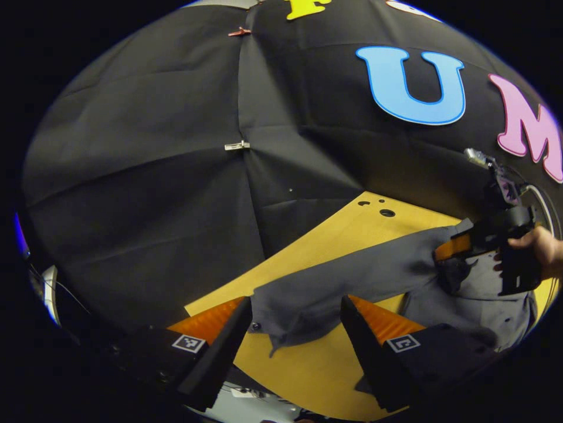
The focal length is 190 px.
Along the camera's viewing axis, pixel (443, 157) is 37.8 cm out.
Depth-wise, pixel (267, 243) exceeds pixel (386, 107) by 35.7 cm.
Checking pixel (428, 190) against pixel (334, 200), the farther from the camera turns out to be pixel (334, 200).
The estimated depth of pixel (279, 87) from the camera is 59.9 cm.
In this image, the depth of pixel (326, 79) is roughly 47.9 cm.
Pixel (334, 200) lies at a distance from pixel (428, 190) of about 37.8 cm.
